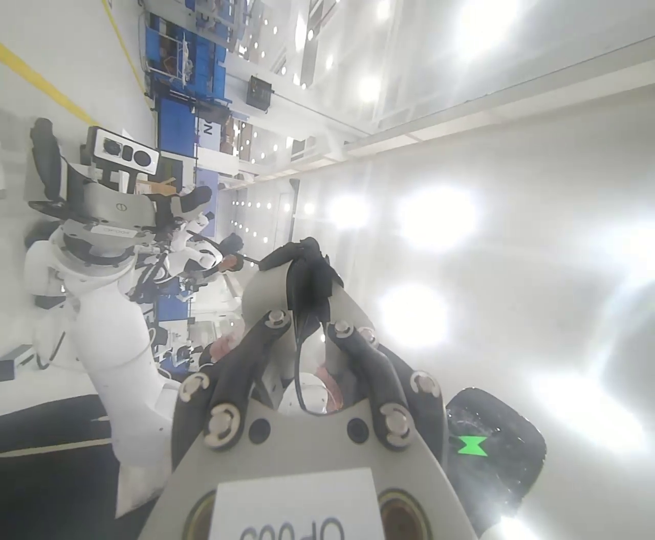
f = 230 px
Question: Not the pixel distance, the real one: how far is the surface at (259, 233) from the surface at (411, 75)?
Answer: About 5.483 metres.

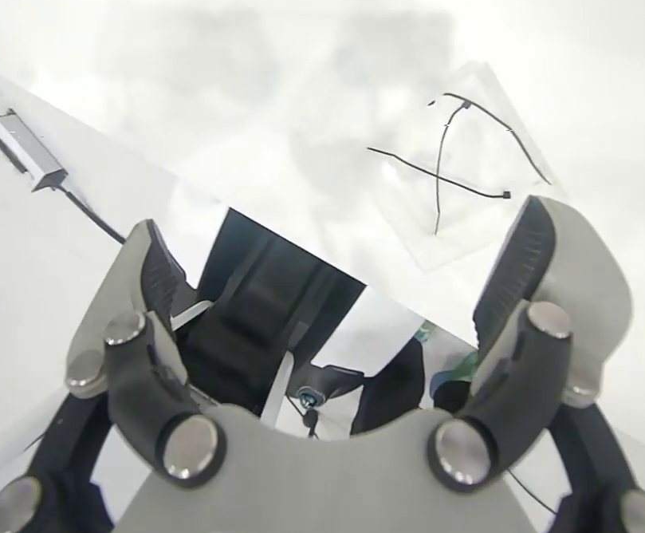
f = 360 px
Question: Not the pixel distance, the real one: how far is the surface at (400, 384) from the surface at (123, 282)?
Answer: About 0.972 metres.

